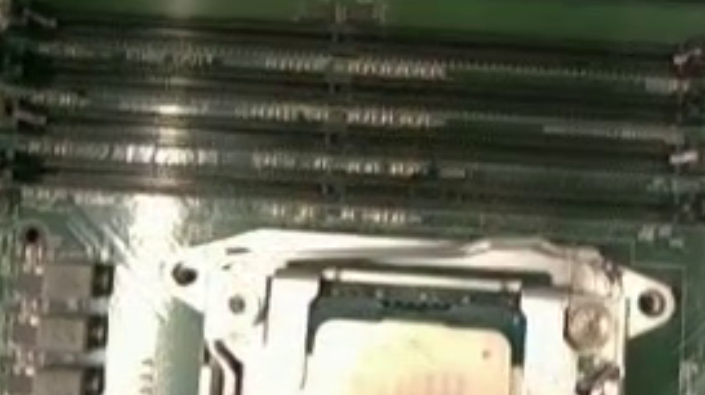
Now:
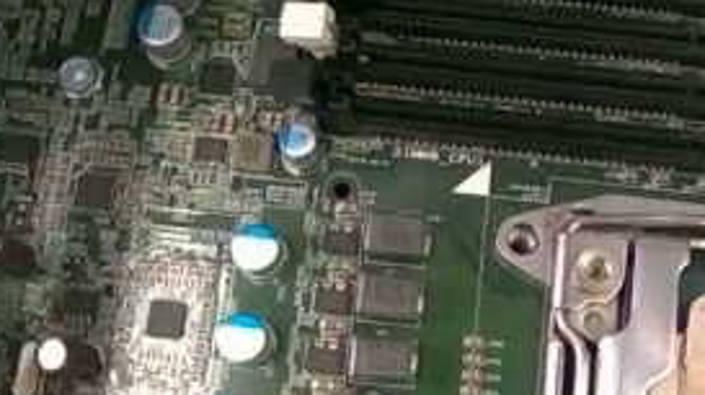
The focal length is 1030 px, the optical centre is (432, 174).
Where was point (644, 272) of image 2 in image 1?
[278, 305]
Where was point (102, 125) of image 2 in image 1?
out of view
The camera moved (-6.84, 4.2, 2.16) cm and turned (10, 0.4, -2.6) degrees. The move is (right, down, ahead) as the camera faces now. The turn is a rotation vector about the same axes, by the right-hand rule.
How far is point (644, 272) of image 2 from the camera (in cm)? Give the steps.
In image 1: (278, 305)
Lens distortion: small
With the camera's turn undone = (278, 305) rotated by (-10, -0.4, 2.6) degrees = (254, 486)
Disparity in x = 254 - 644 = -390 px
Pixels from centre = 254 - 432 = -178 px
Depth = (focal length * move right - pixels from centre * move ahead) / disparity = (1030 * (-6.84) - (-178) * 2.16) / (-390) = (-7045.2 - (-384.48)) / (-390) = -6660.72 / (-390) = 17.1 cm
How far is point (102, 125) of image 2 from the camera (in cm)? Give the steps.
In image 1: out of view, so can't triangulate
Depth: about 18.3 cm
